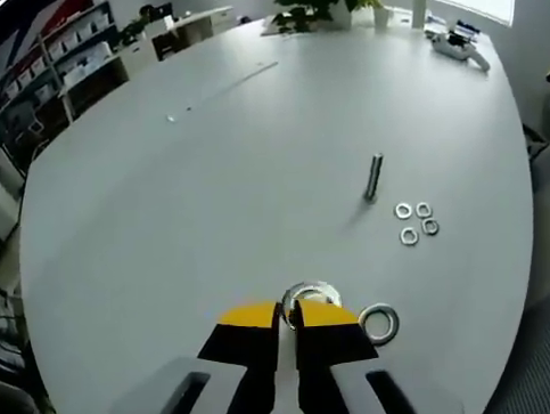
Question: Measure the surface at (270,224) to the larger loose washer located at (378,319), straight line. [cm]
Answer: ~13.8 cm

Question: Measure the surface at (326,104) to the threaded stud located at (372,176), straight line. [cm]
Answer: ~20.5 cm

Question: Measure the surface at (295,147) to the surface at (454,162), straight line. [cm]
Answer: ~21.9 cm

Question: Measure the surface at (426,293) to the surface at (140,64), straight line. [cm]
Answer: ~292.6 cm

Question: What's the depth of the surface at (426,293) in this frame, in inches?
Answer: ~6.8 in

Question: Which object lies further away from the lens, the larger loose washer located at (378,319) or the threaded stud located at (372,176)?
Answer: the threaded stud

